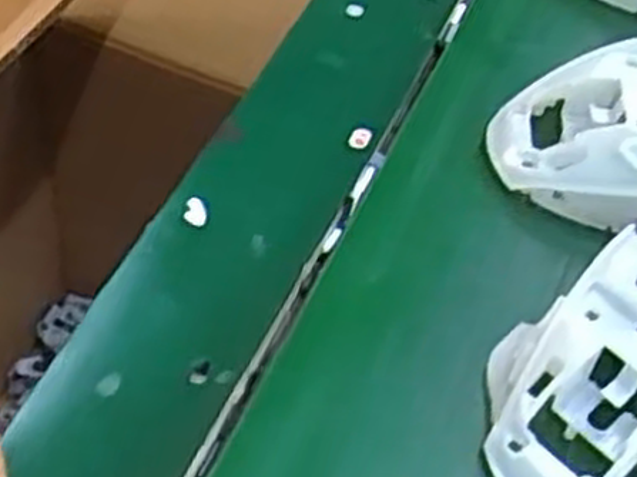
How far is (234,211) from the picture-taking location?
0.352 meters

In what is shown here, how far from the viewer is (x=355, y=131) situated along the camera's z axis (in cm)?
37.2

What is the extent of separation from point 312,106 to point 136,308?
0.098 meters

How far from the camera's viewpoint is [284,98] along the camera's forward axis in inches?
15.19

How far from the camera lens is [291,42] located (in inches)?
16.13

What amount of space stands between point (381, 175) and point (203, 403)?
0.356 ft

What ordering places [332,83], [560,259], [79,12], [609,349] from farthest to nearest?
[79,12] > [332,83] > [560,259] > [609,349]

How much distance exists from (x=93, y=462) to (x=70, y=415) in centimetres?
1.6

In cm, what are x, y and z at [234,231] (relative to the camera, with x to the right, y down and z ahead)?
(-2.6, -0.2, 34.7)

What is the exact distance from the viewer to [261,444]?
31.4cm

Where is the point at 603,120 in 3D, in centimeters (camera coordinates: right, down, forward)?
(9.2, -3.8, 35.9)

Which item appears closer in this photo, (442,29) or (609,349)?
(609,349)

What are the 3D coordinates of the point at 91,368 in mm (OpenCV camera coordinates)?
(-62, 36, 313)

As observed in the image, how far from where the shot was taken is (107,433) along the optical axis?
301 millimetres

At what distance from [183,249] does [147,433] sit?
65 mm

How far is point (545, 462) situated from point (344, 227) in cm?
10.5

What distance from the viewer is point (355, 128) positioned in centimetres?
37.3

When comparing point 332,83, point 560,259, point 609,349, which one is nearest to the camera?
point 609,349

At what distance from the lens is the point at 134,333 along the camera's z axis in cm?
32.1

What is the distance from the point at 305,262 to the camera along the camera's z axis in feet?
1.117

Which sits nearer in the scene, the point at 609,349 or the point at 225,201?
the point at 609,349

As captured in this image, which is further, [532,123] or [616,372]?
[532,123]

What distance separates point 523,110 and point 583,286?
0.087 metres
